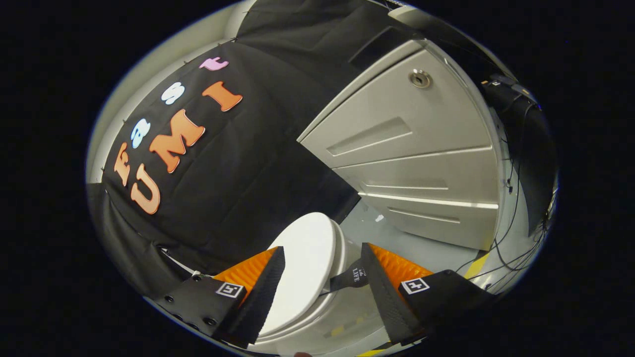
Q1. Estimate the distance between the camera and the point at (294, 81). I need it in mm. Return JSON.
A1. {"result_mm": 909}

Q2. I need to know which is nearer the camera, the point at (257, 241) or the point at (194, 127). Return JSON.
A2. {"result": "point at (194, 127)"}

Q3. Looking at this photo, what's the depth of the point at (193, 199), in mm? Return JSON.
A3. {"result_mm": 791}

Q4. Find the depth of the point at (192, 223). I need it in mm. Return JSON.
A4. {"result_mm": 813}

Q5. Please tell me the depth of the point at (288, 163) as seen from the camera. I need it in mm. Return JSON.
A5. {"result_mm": 1038}

